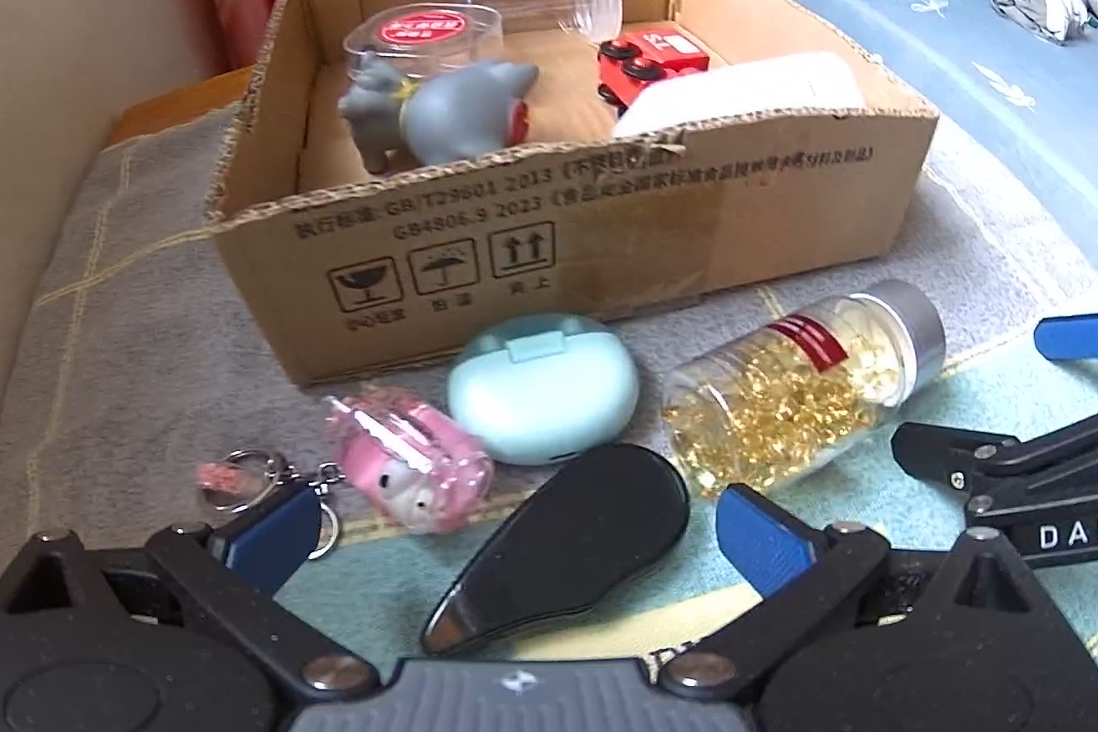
How much length does the pink charm at <402, 453> have?
A: 25.3 cm B: 15.2 cm C: 5.4 cm D: 9.1 cm
Answer: C: 5.4 cm
Width of the pink charm at <402, 453> please.
A: 3.3 cm B: 5.8 cm
Answer: A: 3.3 cm
ok so the gray toy at <458, 114> and the pink charm at <402, 453>, which one is further away from the camera in this shot
A: the gray toy B: the pink charm
Answer: A: the gray toy
distance camera the box at <356, 272>
A: 31.3 cm B: 10.0 cm C: 5.6 cm D: 17.7 cm
Answer: D: 17.7 cm
